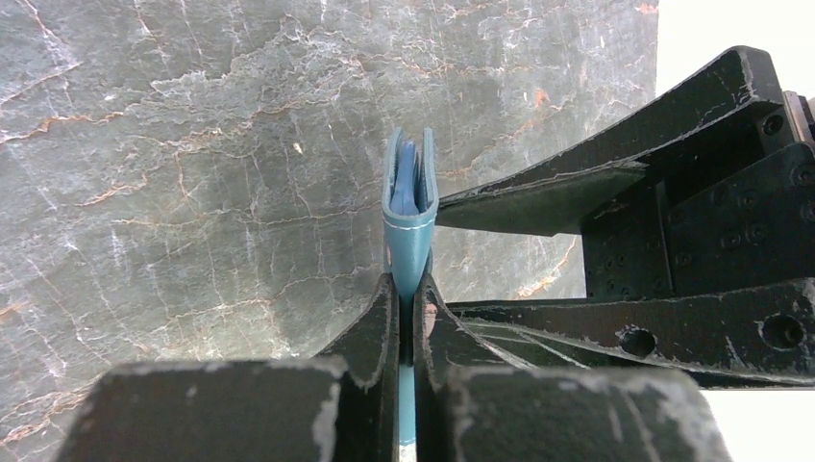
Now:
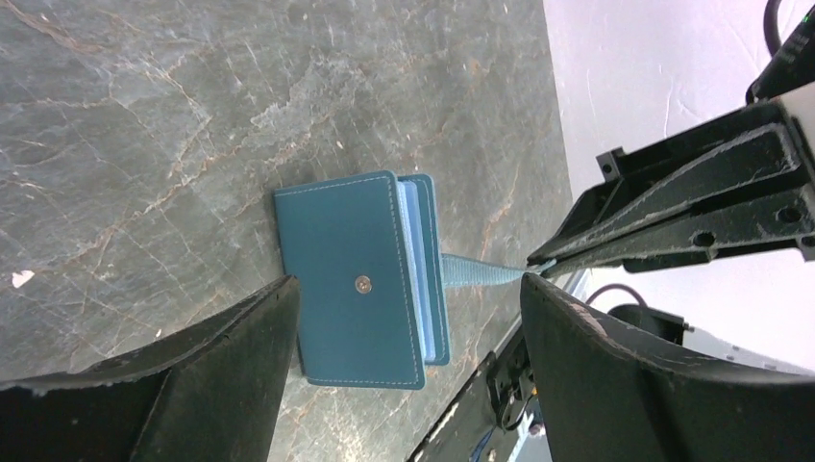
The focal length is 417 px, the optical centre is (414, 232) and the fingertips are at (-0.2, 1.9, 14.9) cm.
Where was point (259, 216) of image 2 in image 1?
[128, 213]
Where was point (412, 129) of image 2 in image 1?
[424, 153]
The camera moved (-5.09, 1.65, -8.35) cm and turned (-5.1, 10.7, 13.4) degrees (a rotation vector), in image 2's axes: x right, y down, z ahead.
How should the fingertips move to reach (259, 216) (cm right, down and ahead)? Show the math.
Match in image 1: (128, 213)
Lens distortion: small
Without the rotation = (128, 213) rotated by (5.1, -10.7, -13.4) degrees = (-5, 258)
Shift in x = -5 - 259 = -264 px
Pixels from centre = -5 - 414 = -419 px
Depth = (focal length * move right - pixels from centre * move ahead) / shift = (417 * (-5.09) - (-419) * (-8.35)) / (-264) = (-2122.53 - 3498.65) / (-264) = -5621.18 / (-264) = 21.3 cm
Right of the camera = (x - centre x) * depth / focal length = (259 - 414) * 21.3 / 417 = -7.9 cm
Down from the camera = (y - centre y) * depth / focal length = (216 - 232) * 21.3 / 417 = -0.8 cm
Offset = (right, down, depth) - fingertips = (-7.9, -0.8, 21.3) - (-0.2, 1.9, 14.9) = (-7.7, -2.7, 6.4) cm
Between the fingers? no
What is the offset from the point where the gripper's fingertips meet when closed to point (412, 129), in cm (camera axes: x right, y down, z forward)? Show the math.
Match in image 1: (424, 153)
Lens distortion: small
Without the rotation = (424, 153) rotated by (5.1, -10.7, -13.4) degrees = (322, 121)
Shift in x = 322 - 412 = -90 px
Pixels from centre = 322 - 414 = -92 px
Depth = (focal length * move right - pixels from centre * move ahead) / shift = (417 * (-5.09) - (-92) * (-8.35)) / (-90) = (-2122.53 - 768.2) / (-90) = -2890.73 / (-90) = 32.1 cm
Right of the camera = (x - centre x) * depth / focal length = (412 - 414) * 32.1 / 417 = -0.2 cm
Down from the camera = (y - centre y) * depth / focal length = (129 - 232) * 32.1 / 417 = -7.9 cm
Offset = (right, down, depth) - fingertips = (-0.2, -7.9, 32.1) - (-0.2, 1.9, 14.9) = (0.0, -9.8, 17.2) cm
Between the fingers? no
